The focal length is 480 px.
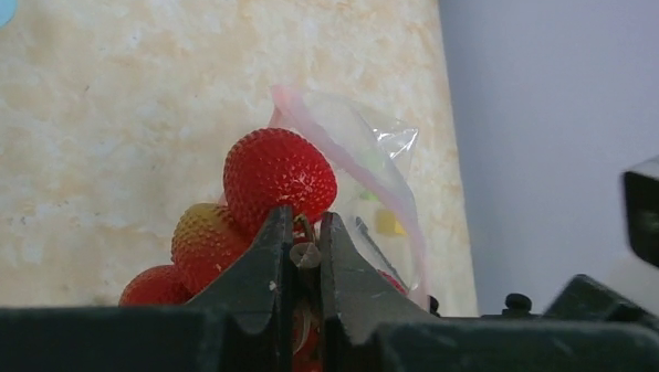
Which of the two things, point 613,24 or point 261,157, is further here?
point 613,24

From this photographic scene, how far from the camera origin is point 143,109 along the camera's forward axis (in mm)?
360

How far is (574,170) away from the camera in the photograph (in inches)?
26.15

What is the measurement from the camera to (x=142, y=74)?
36.3cm

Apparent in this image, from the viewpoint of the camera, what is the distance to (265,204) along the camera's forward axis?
0.153m

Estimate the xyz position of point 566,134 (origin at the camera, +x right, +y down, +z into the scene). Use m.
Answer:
(0.327, -0.072, 0.672)

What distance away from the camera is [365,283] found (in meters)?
0.090

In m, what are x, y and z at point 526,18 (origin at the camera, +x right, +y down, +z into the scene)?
(0.295, -0.252, 0.716)

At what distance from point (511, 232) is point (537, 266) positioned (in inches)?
2.33

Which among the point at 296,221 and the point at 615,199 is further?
the point at 615,199

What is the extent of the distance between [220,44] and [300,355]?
1.182 feet

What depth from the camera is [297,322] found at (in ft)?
0.391

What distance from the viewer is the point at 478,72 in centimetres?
76.5

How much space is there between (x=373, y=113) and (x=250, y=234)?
0.432 meters

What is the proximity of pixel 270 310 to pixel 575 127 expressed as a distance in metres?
0.690

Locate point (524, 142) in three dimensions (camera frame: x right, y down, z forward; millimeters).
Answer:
(285, -64, 711)

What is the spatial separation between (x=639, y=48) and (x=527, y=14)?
0.162m

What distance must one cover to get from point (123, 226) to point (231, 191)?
210 mm

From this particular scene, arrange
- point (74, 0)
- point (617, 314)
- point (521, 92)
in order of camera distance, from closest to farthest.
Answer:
point (617, 314)
point (74, 0)
point (521, 92)

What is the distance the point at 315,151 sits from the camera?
16.7 cm

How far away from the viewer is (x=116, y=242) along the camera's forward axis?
1.085ft

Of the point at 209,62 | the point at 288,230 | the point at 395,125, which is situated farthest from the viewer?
the point at 395,125

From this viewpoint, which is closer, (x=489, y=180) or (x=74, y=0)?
(x=74, y=0)
